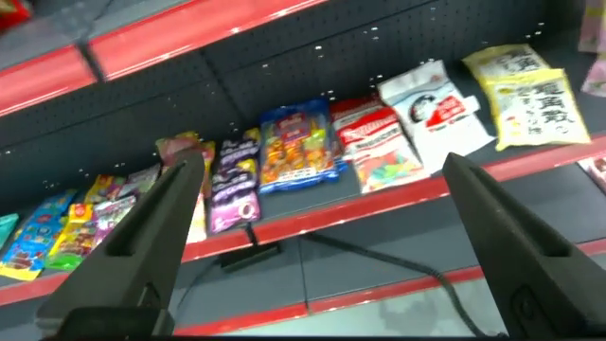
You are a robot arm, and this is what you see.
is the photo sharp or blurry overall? blurry
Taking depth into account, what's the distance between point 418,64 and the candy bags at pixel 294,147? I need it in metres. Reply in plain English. Just about 0.336 m.
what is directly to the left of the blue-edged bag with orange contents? a purple and black packet is just left of the blue-edged bag.
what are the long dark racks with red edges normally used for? displaying products for sale
